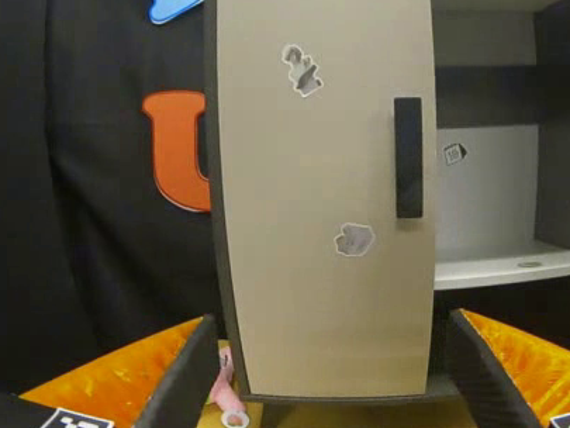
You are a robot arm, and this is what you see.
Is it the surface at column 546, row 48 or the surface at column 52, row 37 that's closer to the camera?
surface at column 546, row 48
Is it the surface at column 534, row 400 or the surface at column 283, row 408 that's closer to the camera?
surface at column 534, row 400
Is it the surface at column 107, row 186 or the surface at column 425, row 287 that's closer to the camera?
surface at column 425, row 287
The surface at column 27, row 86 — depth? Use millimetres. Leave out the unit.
882
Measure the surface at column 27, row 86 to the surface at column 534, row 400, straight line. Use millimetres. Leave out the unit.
1090
